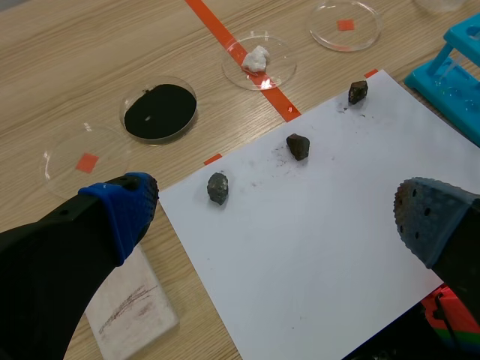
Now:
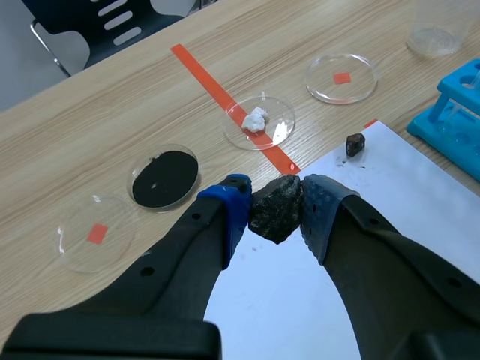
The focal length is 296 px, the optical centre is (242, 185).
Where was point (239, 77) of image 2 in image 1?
[240, 14]
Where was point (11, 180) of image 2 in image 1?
out of view
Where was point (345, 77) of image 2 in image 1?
[348, 24]
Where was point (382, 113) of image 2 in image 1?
[382, 64]
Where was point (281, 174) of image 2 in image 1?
[281, 116]
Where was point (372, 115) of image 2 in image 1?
[372, 65]
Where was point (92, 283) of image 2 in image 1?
hidden
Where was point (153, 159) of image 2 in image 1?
[147, 91]
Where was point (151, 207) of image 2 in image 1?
[145, 138]
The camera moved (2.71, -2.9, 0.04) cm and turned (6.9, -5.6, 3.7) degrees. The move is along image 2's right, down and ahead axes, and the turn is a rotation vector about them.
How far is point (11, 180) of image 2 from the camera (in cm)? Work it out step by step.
Match in image 1: out of view, so can't triangulate
Depth by eye ~ 38.2 cm
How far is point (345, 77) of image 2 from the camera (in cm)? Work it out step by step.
Match in image 1: (348, 24)
Lens distortion: small
Without the rotation = (348, 24) rotated by (-6.9, 5.6, -3.7) degrees = (365, 55)
Disparity in y = 55 - 77 = -22 px
Pixels from centre = 55 - 185 = -130 px
Depth = (focal length * move down - pixels from centre * move ahead) / disparity = (296 * (-2.9) - (-130) * 0.04) / (-22) = (-858.4 - (-5.2)) / (-22) = -853.2 / (-22) = 38.8 cm
